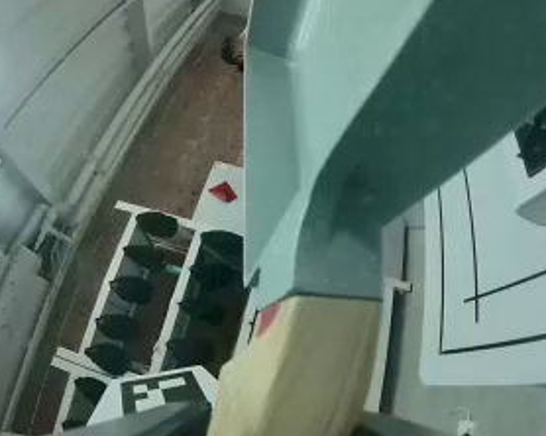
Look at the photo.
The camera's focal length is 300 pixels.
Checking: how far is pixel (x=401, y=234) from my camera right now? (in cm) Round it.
228 cm
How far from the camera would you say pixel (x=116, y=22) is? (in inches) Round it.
98 in
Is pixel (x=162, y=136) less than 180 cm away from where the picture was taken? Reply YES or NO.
NO
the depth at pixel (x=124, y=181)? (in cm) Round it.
266 cm
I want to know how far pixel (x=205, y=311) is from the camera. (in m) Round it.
1.59 m
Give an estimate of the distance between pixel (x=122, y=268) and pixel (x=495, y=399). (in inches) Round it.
80 in
